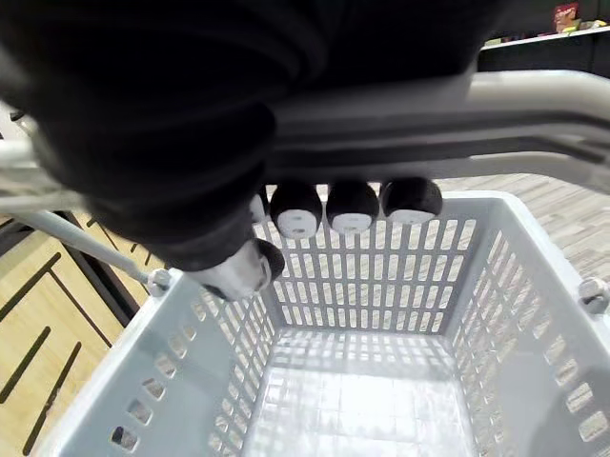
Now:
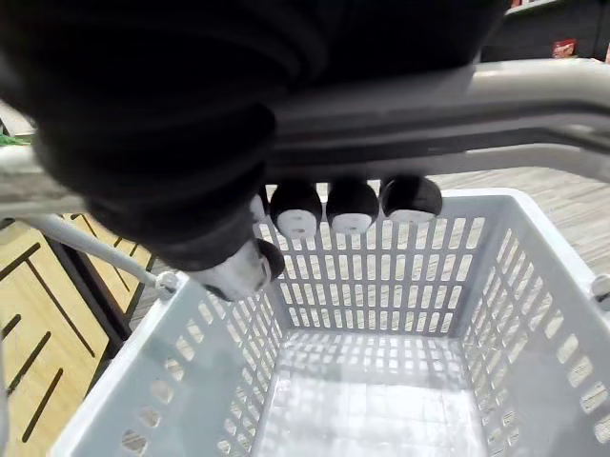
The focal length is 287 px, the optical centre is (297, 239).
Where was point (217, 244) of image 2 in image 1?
on the gripper
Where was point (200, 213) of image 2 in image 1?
on the gripper
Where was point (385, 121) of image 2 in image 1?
on the gripper
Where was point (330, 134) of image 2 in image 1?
on the gripper
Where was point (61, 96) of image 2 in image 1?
on the gripper
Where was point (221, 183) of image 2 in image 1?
on the gripper
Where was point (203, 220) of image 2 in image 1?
on the gripper
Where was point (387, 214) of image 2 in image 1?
on the gripper
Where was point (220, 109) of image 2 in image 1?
on the gripper
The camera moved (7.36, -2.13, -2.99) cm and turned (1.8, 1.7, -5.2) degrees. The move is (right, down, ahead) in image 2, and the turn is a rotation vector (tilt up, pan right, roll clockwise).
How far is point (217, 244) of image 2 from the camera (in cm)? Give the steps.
In image 1: it moves with the camera, so can't triangulate
Depth ≈ 6.7 cm
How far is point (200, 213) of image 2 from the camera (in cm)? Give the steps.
In image 1: it moves with the camera, so can't triangulate
Depth ≈ 5.8 cm
